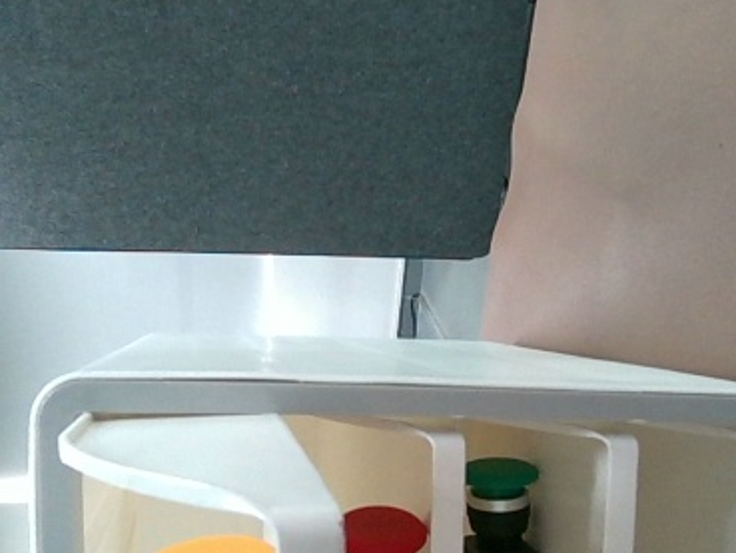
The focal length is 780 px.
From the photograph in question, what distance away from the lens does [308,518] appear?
134 mm

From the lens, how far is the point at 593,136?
0.53 m

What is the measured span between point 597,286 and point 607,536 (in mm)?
245

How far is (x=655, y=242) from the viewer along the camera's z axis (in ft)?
1.43

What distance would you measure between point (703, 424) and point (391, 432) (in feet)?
0.38

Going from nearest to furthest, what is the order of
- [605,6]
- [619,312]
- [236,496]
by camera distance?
1. [236,496]
2. [619,312]
3. [605,6]

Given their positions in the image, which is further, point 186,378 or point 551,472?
point 551,472

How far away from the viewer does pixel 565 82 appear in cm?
57.8

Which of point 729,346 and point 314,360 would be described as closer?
point 314,360

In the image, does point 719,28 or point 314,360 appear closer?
point 314,360

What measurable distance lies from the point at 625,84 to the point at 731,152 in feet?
0.42

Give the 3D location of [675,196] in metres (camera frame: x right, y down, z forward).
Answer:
(0.165, -0.042, 0.418)

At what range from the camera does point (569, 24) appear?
1.891 feet

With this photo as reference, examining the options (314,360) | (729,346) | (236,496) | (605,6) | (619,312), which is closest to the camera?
(236,496)

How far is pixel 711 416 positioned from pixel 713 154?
15.6cm

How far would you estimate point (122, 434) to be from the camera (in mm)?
211

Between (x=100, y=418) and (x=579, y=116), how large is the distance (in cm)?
42.2

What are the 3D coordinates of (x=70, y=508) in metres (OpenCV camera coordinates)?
(-0.086, 0.067, 0.218)

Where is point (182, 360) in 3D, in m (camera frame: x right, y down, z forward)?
(-0.068, 0.031, 0.282)

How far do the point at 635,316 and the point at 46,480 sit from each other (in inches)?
13.60

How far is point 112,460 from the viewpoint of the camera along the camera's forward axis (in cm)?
17.6

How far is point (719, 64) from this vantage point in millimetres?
387

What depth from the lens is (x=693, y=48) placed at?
1.346 feet
